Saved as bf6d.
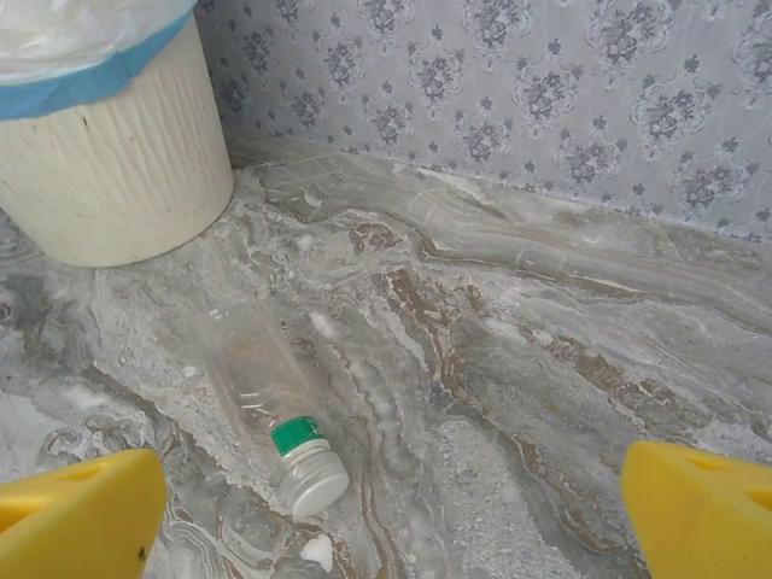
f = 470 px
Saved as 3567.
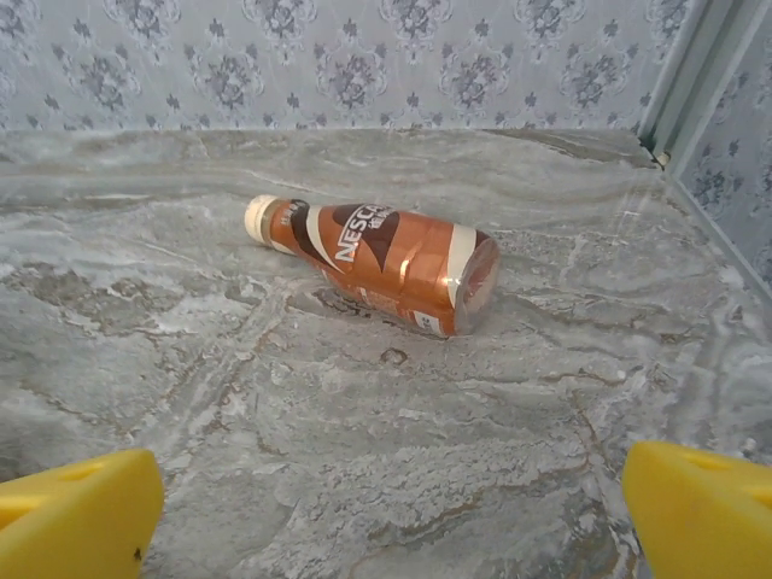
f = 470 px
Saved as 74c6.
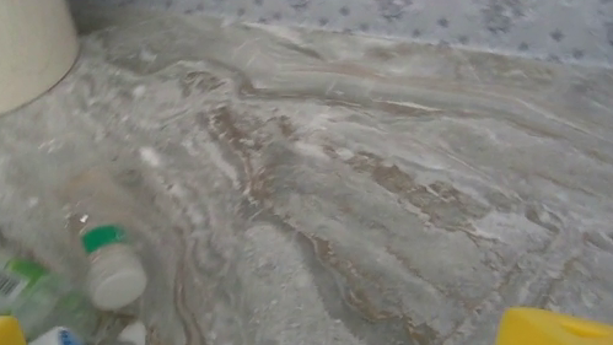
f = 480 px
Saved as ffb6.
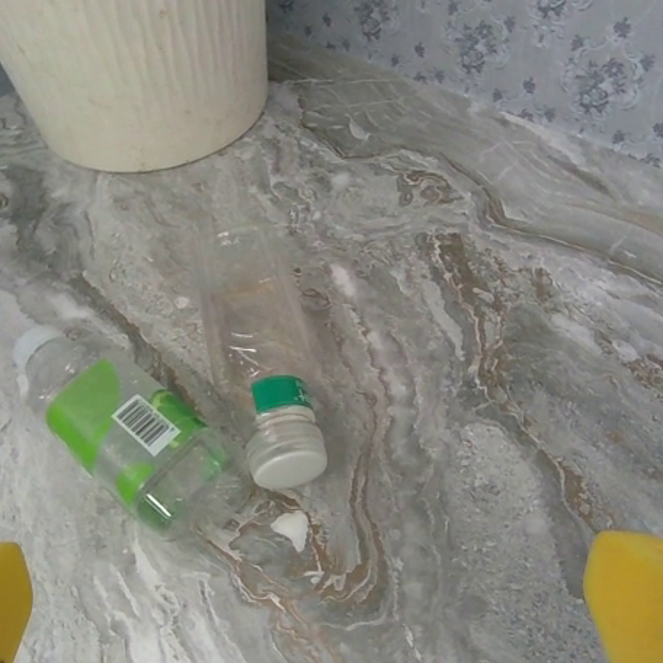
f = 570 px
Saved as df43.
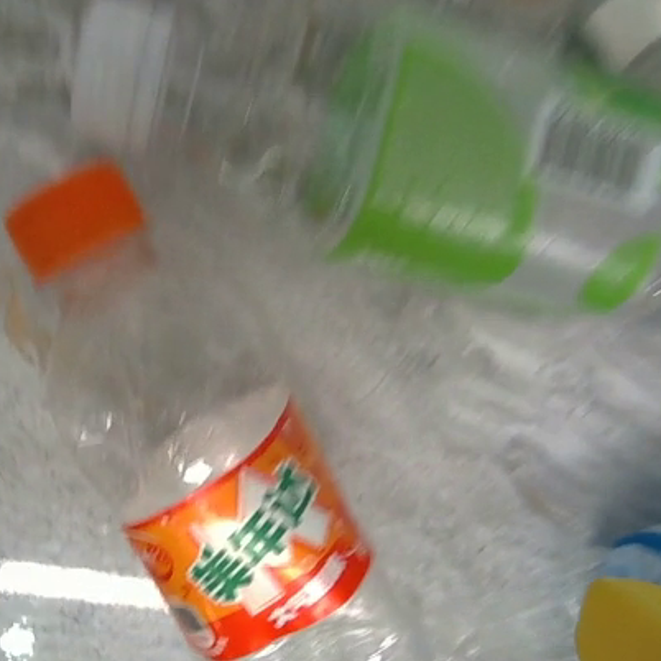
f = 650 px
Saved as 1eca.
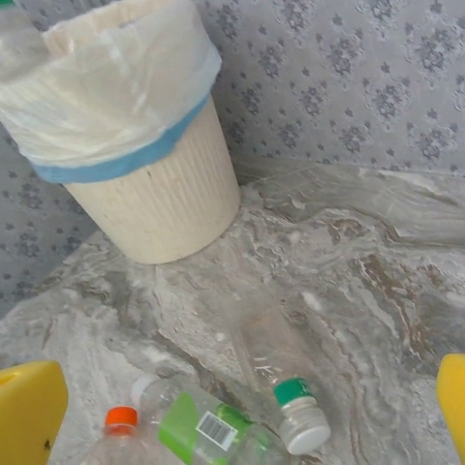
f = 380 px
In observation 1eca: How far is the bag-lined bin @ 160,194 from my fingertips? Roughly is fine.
403 mm
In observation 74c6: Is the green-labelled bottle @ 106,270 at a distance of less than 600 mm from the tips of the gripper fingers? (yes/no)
Yes
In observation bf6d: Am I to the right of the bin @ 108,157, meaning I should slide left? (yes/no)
Yes
